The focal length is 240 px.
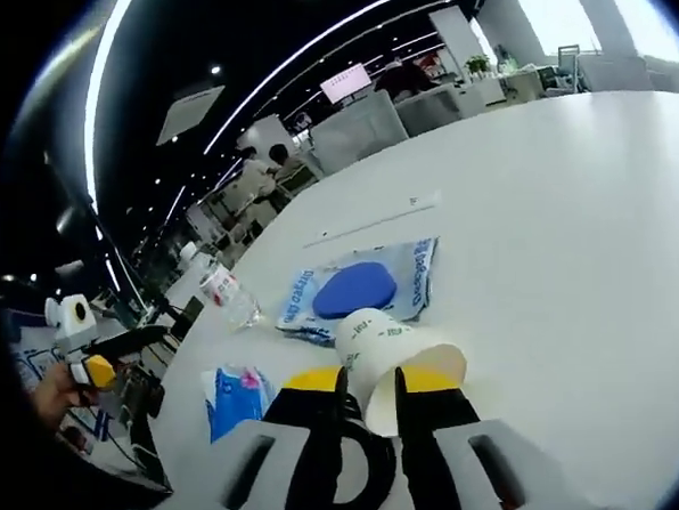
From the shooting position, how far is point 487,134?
18.67 inches

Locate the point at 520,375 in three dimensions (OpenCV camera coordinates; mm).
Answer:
(120, 83, 114)

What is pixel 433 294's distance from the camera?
0.734ft

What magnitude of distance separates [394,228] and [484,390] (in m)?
0.281

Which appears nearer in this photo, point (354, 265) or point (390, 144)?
point (354, 265)

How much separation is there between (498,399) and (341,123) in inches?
50.21

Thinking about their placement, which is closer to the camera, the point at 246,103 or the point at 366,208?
the point at 366,208

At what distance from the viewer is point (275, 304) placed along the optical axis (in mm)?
418

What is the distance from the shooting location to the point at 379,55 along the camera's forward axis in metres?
4.099

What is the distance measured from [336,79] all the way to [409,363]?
3.548 m

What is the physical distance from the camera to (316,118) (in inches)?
134.11

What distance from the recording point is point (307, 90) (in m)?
4.780

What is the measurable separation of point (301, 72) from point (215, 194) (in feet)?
11.176

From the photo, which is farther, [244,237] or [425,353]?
[244,237]

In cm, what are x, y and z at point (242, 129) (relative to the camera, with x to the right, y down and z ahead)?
(-246.7, -306.1, 503.1)

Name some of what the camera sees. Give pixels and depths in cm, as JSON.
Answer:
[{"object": "white paper cup", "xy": [397, 356], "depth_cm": 11.4}]

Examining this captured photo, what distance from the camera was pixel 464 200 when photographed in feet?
1.033

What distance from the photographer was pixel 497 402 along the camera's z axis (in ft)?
0.369
